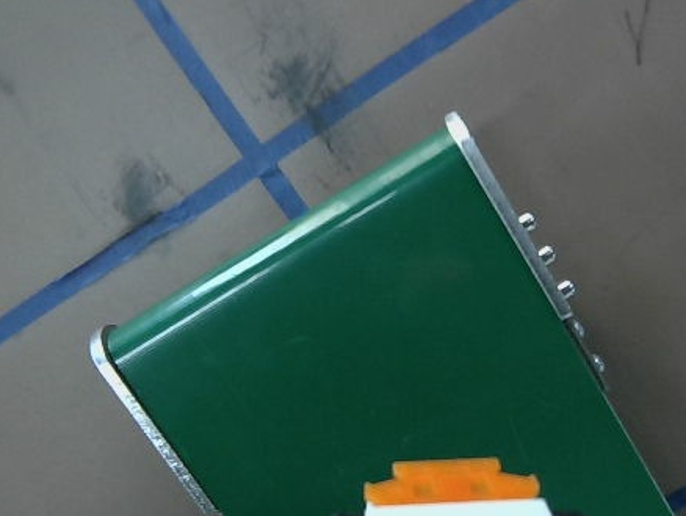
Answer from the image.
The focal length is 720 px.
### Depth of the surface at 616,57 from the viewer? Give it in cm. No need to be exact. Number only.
30

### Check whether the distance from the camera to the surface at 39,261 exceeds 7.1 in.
Yes

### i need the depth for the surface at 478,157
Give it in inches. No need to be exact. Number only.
10

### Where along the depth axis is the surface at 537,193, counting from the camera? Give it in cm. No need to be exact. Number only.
32

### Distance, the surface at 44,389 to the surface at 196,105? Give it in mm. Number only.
157

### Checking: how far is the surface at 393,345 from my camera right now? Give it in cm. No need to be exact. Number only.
26

